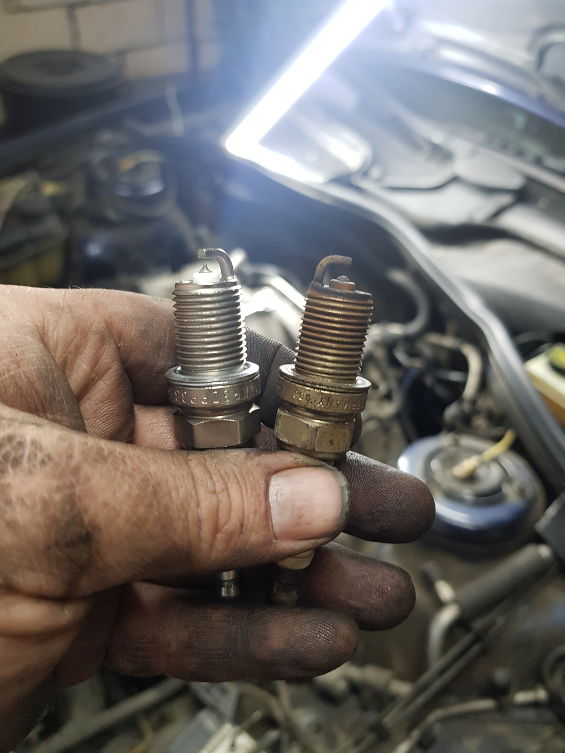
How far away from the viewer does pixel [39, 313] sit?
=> 16.5 centimeters.
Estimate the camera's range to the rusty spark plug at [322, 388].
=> 14.2 centimeters.
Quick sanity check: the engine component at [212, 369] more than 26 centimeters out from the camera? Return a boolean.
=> False
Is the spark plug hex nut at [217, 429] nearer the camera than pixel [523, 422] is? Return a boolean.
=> True
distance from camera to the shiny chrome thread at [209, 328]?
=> 14.6 centimeters.
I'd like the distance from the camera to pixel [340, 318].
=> 14.0 centimeters.
